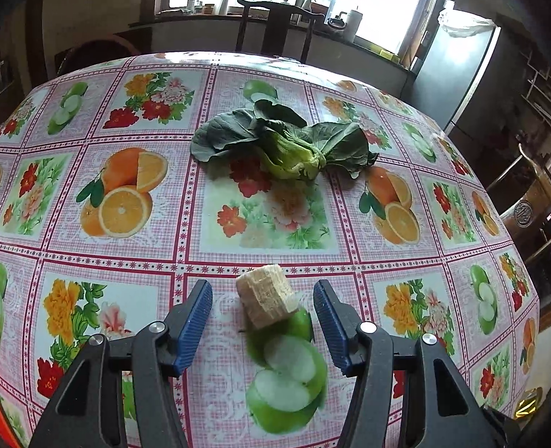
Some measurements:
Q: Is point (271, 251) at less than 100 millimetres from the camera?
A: no
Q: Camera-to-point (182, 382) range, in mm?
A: roughly 89 millimetres
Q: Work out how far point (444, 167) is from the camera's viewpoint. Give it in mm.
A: roughly 267 millimetres
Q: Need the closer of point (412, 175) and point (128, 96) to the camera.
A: point (128, 96)
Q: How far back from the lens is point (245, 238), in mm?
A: roughly 148 millimetres
